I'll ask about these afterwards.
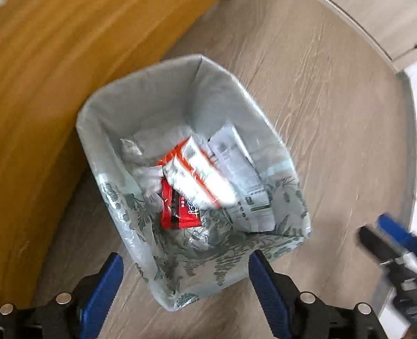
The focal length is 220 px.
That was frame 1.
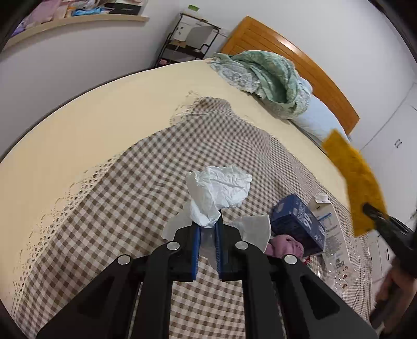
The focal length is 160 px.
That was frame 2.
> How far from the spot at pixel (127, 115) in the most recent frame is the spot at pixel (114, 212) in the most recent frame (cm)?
20.4 centimeters
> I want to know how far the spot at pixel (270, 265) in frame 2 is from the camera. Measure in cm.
6.5 centimeters
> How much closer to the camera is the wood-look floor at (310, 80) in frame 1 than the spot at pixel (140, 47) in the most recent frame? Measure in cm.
34.5 centimeters
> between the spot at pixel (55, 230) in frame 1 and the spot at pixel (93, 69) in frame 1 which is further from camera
the spot at pixel (55, 230) in frame 1
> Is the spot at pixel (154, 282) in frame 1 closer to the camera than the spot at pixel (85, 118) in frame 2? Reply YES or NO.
YES
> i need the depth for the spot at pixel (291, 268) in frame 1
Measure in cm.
41.5 centimeters
